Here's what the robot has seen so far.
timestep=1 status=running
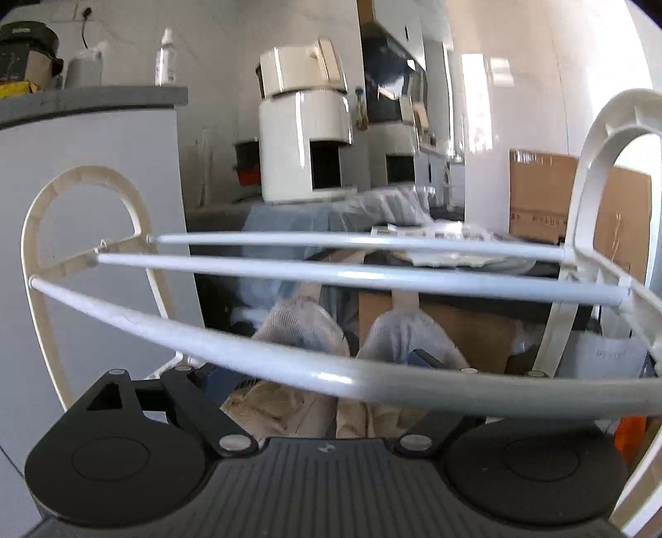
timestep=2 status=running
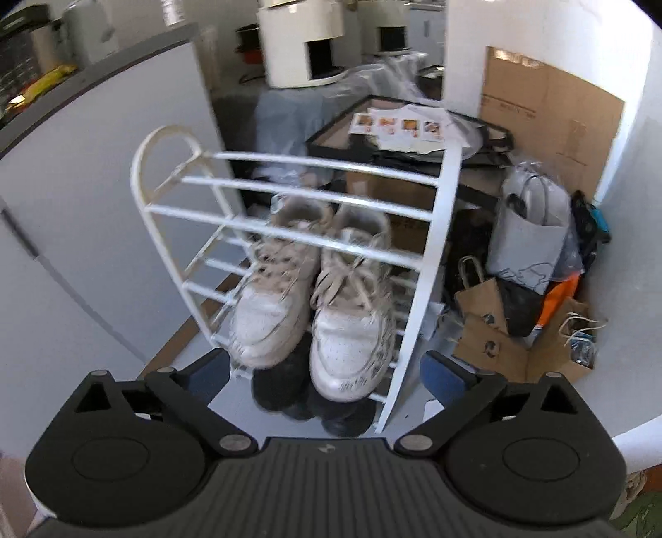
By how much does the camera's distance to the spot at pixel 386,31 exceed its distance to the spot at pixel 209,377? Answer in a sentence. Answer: Subtracting the depth of the spot at pixel 209,377 from that of the spot at pixel 386,31 gives 76.6 cm.
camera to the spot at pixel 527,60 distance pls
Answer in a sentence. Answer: In camera coordinates, the spot at pixel 527,60 has a depth of 55.1 cm.
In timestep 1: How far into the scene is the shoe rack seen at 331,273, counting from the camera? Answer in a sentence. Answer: From where the picture was taken, the shoe rack seen at 331,273 is about 14.4 cm away.
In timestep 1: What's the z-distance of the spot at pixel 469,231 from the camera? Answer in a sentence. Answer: The estimated depth of the spot at pixel 469,231 from the camera is 52.5 cm.
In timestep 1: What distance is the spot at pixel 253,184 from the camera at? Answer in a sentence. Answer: From where the picture was taken, the spot at pixel 253,184 is about 90.5 cm away.
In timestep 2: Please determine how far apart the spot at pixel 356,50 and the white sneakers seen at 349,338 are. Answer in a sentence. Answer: The direct distance between the spot at pixel 356,50 and the white sneakers seen at 349,338 works out to 96.9 cm.
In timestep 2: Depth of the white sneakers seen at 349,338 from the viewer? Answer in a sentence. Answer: The distance between the lens and the white sneakers seen at 349,338 is 36.8 cm.
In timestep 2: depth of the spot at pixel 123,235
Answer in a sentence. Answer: The z-distance from the camera to the spot at pixel 123,235 is 54.2 cm.
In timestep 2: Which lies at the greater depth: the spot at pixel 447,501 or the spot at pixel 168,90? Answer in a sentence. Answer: Of the spot at pixel 447,501 and the spot at pixel 168,90, the camera is farther from the spot at pixel 168,90.
